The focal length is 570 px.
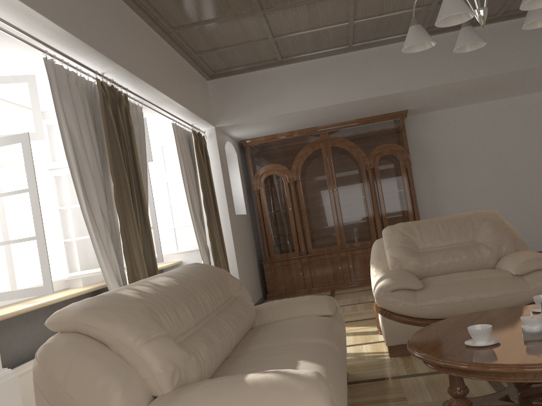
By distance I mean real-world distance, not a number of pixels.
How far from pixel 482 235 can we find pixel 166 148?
3836mm

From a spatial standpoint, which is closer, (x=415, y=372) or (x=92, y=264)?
(x=415, y=372)

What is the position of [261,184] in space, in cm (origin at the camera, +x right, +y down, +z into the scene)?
(-13, -26, 814)

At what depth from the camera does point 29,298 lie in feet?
13.6

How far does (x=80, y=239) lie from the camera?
4.72 m

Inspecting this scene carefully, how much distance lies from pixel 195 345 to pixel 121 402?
1.59 ft

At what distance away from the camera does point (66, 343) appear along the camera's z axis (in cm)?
198

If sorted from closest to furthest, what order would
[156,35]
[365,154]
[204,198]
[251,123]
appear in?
[156,35] → [204,198] → [251,123] → [365,154]

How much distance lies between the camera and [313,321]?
3243mm

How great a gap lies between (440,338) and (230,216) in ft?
14.0

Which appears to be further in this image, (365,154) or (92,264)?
(365,154)

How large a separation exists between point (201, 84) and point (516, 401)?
190 inches

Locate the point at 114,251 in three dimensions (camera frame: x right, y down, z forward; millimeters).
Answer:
(-1011, 311, 3679)

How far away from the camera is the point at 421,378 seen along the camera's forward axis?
3436mm

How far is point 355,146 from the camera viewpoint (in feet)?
26.2

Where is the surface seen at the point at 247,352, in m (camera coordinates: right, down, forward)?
(-0.12, 0.74, 2.79)

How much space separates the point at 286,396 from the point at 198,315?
94 centimetres

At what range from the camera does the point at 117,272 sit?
371 centimetres

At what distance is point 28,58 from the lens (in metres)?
3.50

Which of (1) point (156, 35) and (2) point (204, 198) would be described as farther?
(2) point (204, 198)

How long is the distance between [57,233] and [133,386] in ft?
10.1

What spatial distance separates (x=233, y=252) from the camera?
6723 millimetres

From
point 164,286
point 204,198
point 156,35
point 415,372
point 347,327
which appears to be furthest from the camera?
point 204,198
